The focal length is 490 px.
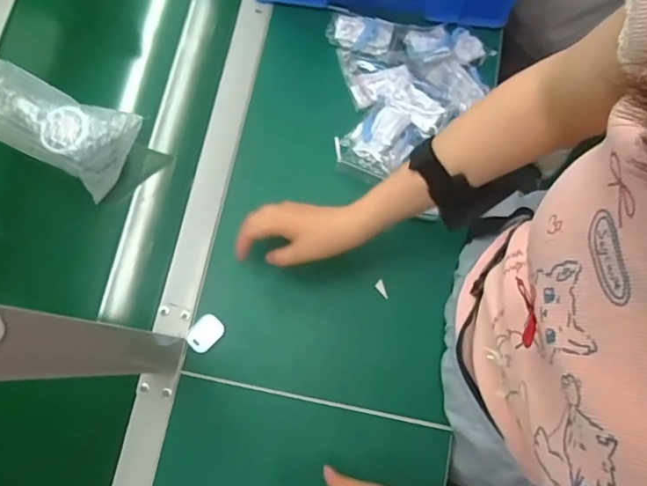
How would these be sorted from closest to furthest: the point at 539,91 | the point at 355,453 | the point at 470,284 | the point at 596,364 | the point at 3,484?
the point at 596,364, the point at 539,91, the point at 470,284, the point at 355,453, the point at 3,484

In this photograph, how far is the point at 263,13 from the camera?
636 mm

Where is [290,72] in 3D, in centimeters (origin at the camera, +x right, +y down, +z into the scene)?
(-4.4, -22.7, 65.6)

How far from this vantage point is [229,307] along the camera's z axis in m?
0.55

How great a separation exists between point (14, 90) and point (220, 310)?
34.6 centimetres

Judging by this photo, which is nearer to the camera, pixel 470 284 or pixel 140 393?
pixel 470 284

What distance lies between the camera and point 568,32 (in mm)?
1031

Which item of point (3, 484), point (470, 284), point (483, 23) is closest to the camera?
point (470, 284)

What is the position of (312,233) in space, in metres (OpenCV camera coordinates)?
(-0.011, -0.009, 0.467)

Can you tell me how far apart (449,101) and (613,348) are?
430mm

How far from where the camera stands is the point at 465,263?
19.61 inches

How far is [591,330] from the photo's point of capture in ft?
0.70

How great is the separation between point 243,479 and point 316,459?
3.17 inches

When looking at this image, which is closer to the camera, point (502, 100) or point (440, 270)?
point (502, 100)

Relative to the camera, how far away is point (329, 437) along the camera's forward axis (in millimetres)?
524

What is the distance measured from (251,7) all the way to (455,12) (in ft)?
0.85

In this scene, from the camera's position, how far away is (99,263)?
33.36 inches

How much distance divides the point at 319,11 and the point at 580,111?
400 millimetres

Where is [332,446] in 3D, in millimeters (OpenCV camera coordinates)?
(10, 217, 524)

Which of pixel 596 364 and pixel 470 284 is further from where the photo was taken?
pixel 470 284

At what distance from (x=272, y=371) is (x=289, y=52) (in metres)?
0.41

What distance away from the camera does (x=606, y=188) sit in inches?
8.11

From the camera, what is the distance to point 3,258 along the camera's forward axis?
2.382ft
